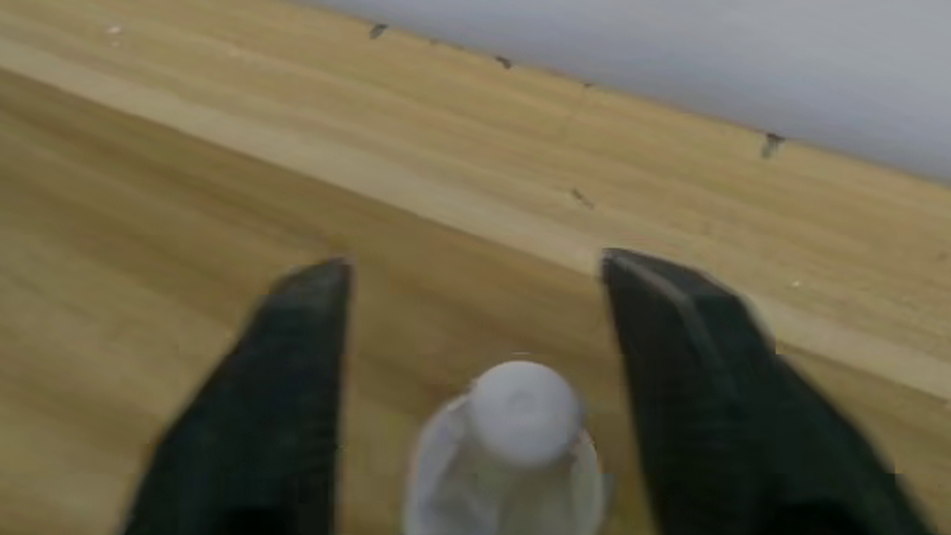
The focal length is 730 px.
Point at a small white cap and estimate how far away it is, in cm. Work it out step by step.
Pixel: (523, 409)
Opposite edges: (485, 374), (564, 453)
Size in the image = sqrt((564 - 485)^2 + (453 - 374)^2) = 112 px
Actual size: about 1.4 cm
Depth = focal length * actual size / size in the image = 730 * 1.4 / 112 = 9.1 cm
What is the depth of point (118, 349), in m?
0.132
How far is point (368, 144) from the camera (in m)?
0.175
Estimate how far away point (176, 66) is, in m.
0.193
